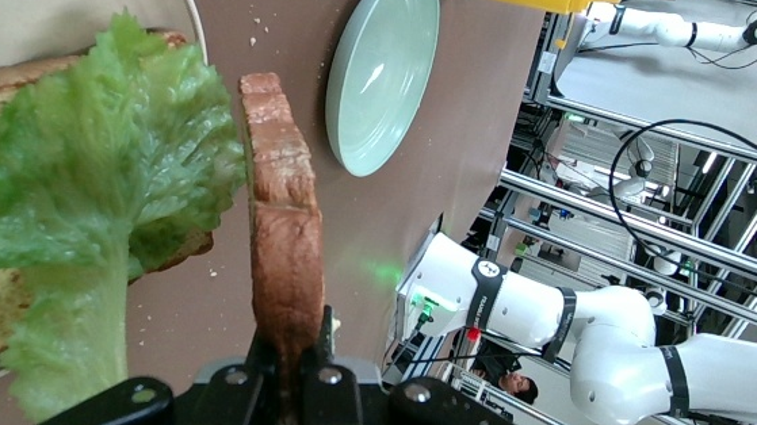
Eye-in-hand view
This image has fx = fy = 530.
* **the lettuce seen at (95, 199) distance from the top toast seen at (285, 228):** 10 centimetres
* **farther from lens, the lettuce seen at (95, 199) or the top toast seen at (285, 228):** the lettuce
